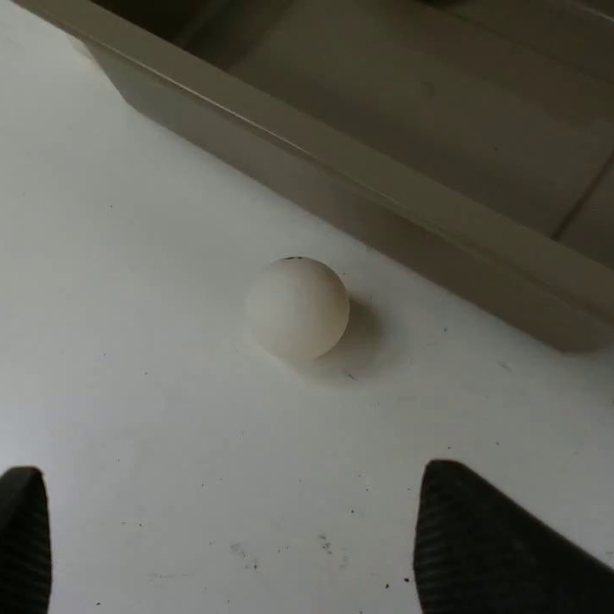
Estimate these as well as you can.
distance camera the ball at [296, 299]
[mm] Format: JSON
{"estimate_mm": 282}
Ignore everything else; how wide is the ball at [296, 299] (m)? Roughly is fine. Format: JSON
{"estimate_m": 0.04}
